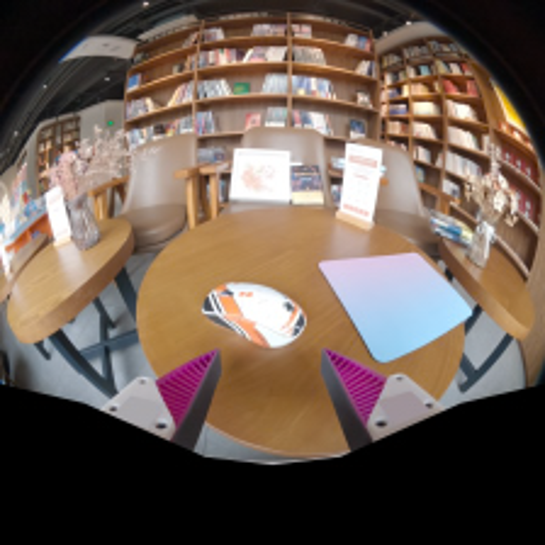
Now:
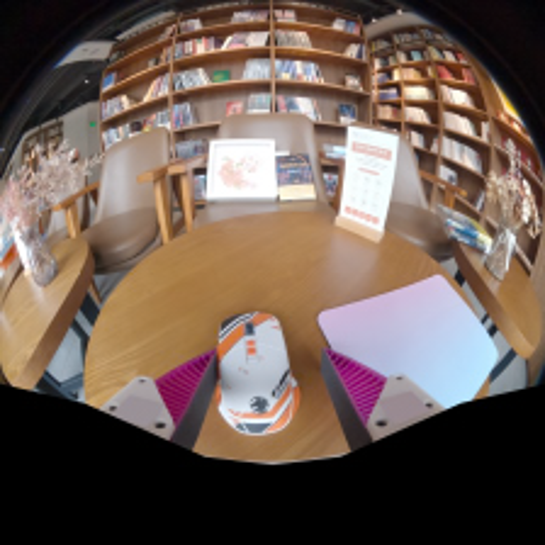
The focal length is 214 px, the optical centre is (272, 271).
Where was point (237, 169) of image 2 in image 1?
[257, 175]
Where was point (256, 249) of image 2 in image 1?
[276, 228]
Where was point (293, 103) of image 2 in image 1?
[307, 117]
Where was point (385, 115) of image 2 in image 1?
[394, 130]
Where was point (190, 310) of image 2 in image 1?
[231, 257]
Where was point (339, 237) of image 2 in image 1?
[339, 227]
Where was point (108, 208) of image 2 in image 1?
[136, 200]
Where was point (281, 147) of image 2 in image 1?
[295, 158]
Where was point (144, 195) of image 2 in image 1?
[173, 192]
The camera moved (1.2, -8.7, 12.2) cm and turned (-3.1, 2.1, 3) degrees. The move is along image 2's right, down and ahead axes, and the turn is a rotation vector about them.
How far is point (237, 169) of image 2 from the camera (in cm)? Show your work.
Match in image 1: (257, 175)
Lens distortion: too large to triangulate
Depth ≈ 80.4 cm
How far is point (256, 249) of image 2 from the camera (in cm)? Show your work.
Match in image 1: (276, 228)
Lens distortion: small
With the camera's turn undone = (276, 228) rotated by (3.1, -2.1, -3) degrees = (266, 216)
Parallax in y = 216 - 249 = -33 px
Pixels from centre = 216 - 271 = -55 px
Depth = (focal length * move down - pixels from centre * move ahead) / parallax = (214 * (-8.7) - (-55) * 12.2) / (-33) = (-1861.8 - (-671)) / (-33) = -1190.8 / (-33) = 36.1 cm
